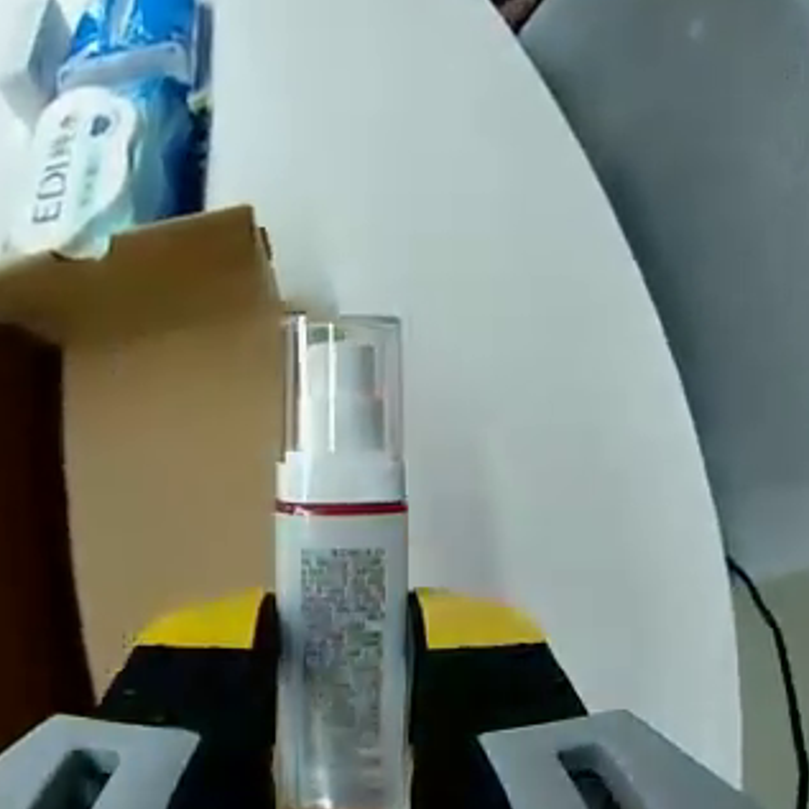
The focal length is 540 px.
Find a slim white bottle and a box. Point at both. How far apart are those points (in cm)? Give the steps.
Slim white bottle: at (343, 498), depth ≈ 10.7 cm
Box: at (54, 427), depth ≈ 26.9 cm
Gap across the image ≈ 15.5 cm
Depth gap = 26.9 − 10.7 = 16.2 cm
Straight-line distance = √(gap across the image² + depth gap²) = √(15.5² + 16.2²) = 22.4 cm
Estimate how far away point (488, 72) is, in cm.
35.4
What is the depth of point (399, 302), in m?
0.29
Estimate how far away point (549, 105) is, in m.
0.34
